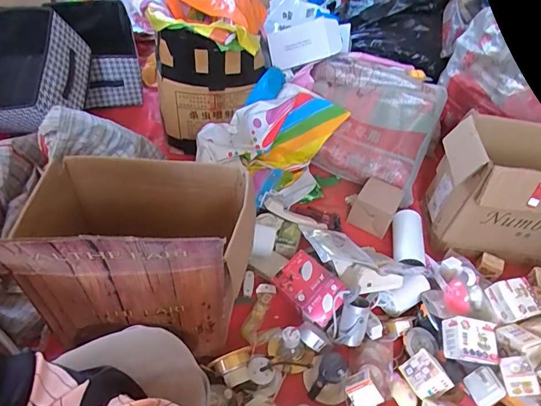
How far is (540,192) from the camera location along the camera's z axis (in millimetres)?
886

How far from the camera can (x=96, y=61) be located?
1.349m

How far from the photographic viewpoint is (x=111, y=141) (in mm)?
996

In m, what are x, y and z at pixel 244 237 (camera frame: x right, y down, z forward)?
(-0.044, 0.058, 0.659)

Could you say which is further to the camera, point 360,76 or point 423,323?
point 360,76

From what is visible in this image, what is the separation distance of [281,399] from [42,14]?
1.100 metres

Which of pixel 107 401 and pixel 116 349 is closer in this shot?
pixel 107 401

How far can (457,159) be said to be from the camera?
3.188 feet

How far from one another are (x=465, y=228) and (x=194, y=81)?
80.7 cm

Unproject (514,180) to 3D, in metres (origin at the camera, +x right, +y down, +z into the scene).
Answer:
(0.540, -0.049, 0.879)

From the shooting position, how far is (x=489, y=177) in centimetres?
88.2

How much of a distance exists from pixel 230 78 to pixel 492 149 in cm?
74.0

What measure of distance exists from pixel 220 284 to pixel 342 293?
0.345 m

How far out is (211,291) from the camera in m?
0.623

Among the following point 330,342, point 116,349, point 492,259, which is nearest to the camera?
point 116,349

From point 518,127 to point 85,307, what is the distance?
109.0 centimetres

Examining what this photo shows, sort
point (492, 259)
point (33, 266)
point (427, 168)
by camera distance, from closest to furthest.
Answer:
point (33, 266), point (492, 259), point (427, 168)

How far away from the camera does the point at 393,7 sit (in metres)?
1.560

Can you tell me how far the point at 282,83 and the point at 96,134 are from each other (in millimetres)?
567

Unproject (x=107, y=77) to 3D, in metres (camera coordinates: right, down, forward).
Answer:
(-0.581, -0.447, 1.413)

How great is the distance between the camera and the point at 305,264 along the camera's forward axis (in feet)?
2.995

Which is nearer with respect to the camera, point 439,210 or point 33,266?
point 33,266

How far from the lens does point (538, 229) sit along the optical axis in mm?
990
